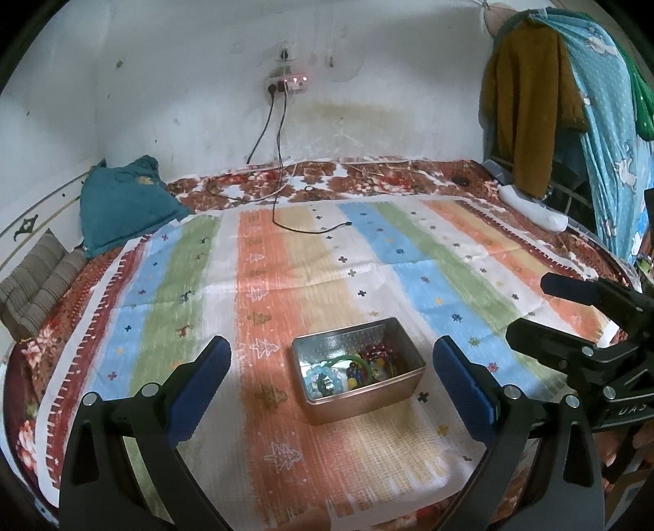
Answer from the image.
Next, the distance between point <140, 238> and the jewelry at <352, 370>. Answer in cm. 70.9 centimeters
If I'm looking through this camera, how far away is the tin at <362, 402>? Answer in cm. 25.1 centimeters
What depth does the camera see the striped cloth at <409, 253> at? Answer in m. 0.575 meters
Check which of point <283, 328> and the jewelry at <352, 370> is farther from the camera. point <283, 328>
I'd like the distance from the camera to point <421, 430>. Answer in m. 0.240 meters
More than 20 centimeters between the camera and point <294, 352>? yes
